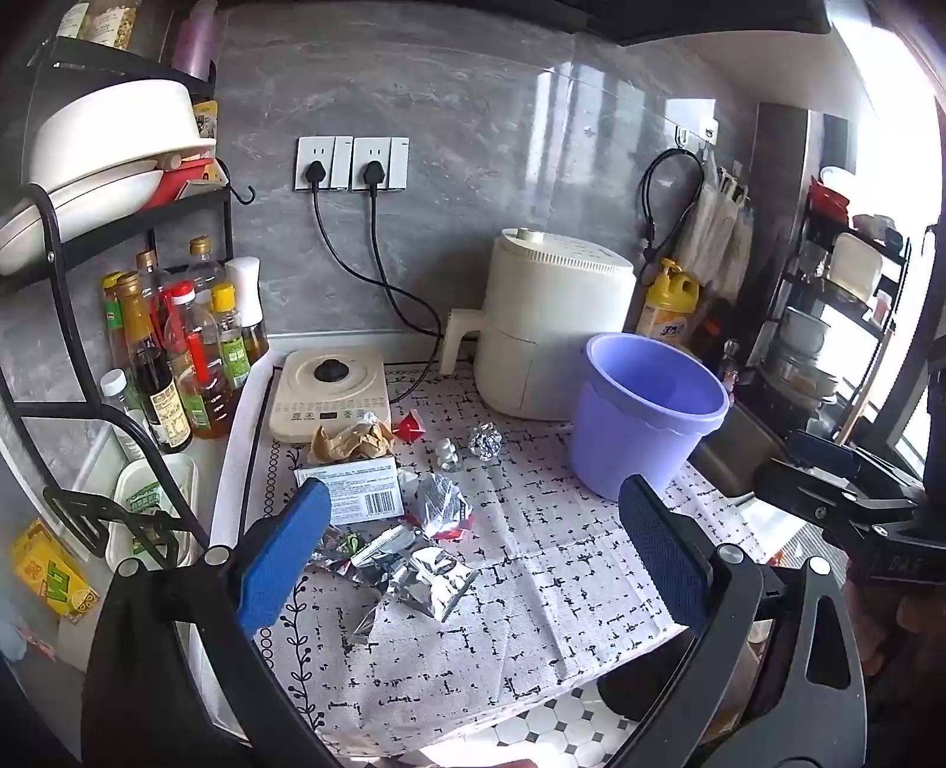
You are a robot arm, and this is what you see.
[request] How far back from the lens is the cream induction cooker at x=326, y=387?
[reply] 0.511 m
[request] For the white air fryer at x=556, y=292 and the purple bucket at x=651, y=430, which is farther from the camera?
[reply] the white air fryer
[request] Work out how far the silver foil wrapper at x=484, y=443 is from the cream induction cooker at x=326, y=387.
[reply] 0.248 m
[request] How far is the purple bucket at x=651, y=430 away from the white air fryer at x=556, y=292?
[reply] 0.205 m
[request] How much jaw opening does the silver foil wrapper at x=484, y=443 require?
[reply] 0.045 m
